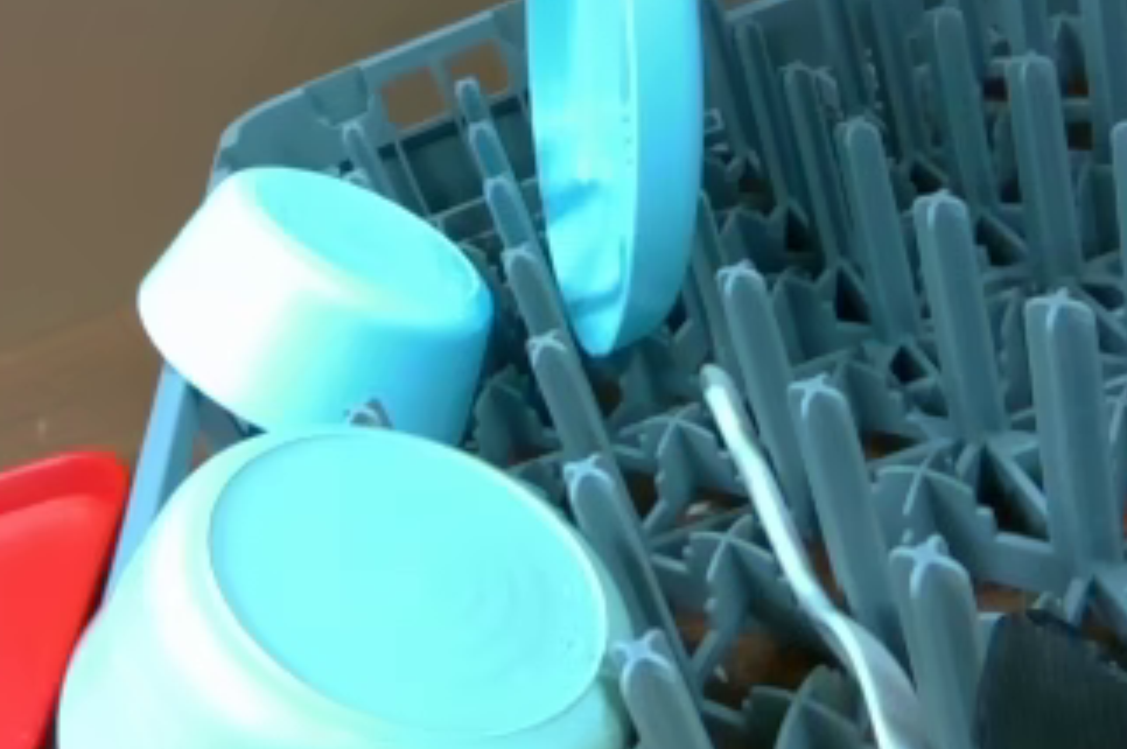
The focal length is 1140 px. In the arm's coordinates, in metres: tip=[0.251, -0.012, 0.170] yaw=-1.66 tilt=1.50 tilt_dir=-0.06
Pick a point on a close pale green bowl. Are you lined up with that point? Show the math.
Close pale green bowl: at (330, 649)
Going straight down, the gripper lands: below the picture
Gap right in the picture ~ -0.048 m
Gap up in the picture ~ 0.074 m
Picture right, in the arm's axes = (cos(yaw), sin(yaw)) = (cos(-1.66), sin(-1.66)) = (-0.089, -0.996)
Picture up, in the arm's axes = (-sin(yaw), cos(yaw)) = (0.996, -0.089)
Move = gap right * picture right + gap up * picture up = -0.048 * (-0.089, -0.996) + 0.074 * (0.996, -0.089) = (0.078, 0.041) m
New position = tip + move = (0.251, -0.012) + (0.078, 0.041) = (0.329, 0.029) m
Length of the move = sqrt(0.078**2 + 0.041**2) = 0.088 m
Lined up (within 0.02 m)? 0.088 >= 0.02, so no
